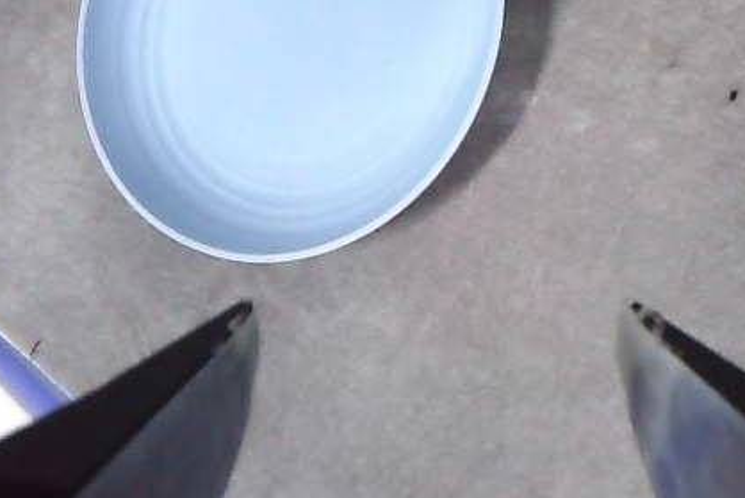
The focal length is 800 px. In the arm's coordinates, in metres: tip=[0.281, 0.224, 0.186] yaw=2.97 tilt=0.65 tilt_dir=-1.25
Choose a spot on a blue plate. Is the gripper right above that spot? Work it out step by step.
Blue plate: at (289, 27)
Going straight down, the gripper lands at: (609, 325)
Offset right in the image ~ -0.135 m
Offset up in the image ~ 0.127 m
Image right, in the arm's axes = (cos(yaw), sin(yaw)) = (cos(2.97), sin(2.97)) = (-0.985, 0.171)
Image up, in the arm's axes = (-sin(yaw), cos(yaw)) = (-0.171, -0.985)
Move = offset right * image right + offset up * image up = -0.135 * (-0.985, 0.171) + 0.127 * (-0.171, -0.985) = (0.111, -0.148) m
Goal = tip + move = (0.281, 0.224) + (0.111, -0.148) = (0.392, 0.076) m
Length of the move = sqrt(0.111**2 + (-0.148)**2) = 0.185 m
Lined up (within 0.02 m)? 0.185 >= 0.02, so no
